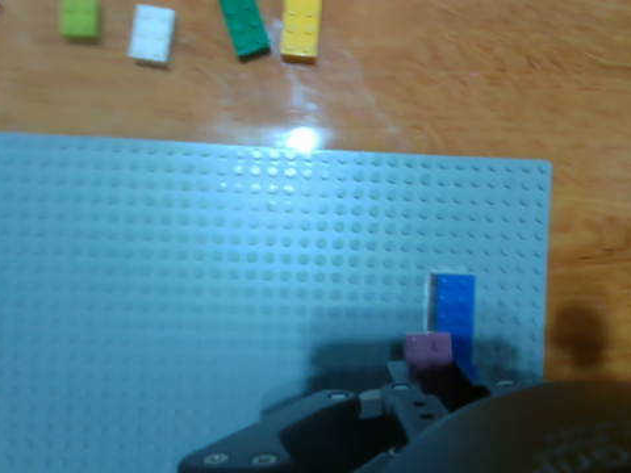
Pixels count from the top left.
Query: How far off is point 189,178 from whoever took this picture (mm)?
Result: 276 millimetres.
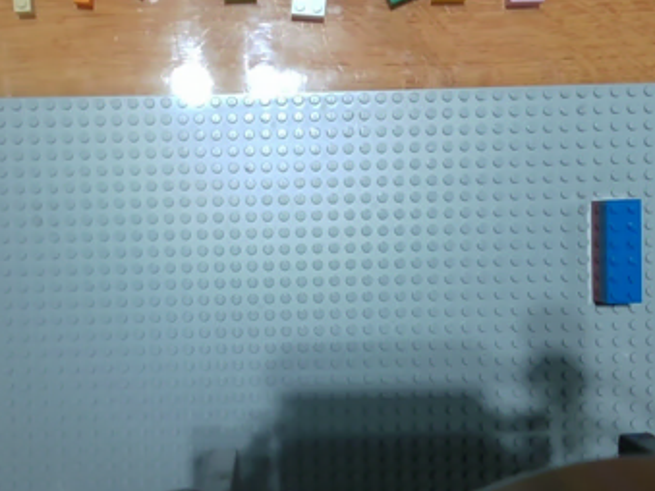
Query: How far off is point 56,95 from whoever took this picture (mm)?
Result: 418 millimetres.
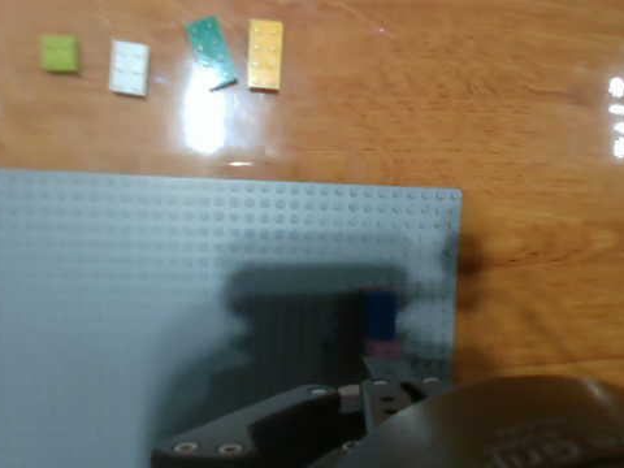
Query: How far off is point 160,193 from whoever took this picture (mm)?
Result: 302 millimetres.
